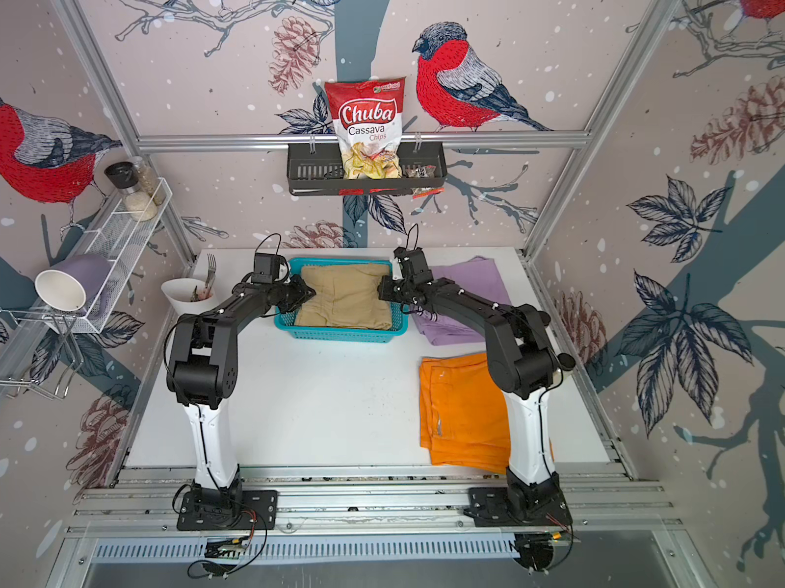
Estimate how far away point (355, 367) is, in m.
0.932
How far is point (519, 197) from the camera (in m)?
1.133
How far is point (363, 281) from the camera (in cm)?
103.7
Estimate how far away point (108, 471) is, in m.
0.848
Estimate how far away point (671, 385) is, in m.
0.744
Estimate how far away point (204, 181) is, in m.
1.077
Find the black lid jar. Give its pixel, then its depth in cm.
(125, 181), 79.5 cm
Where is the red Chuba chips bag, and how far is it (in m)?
(371, 141), 0.854 m
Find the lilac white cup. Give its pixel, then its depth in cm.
(70, 286), 61.9 cm
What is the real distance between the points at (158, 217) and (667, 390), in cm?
121.5
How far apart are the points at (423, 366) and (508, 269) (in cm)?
51.3
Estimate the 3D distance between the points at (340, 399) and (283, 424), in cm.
15.2
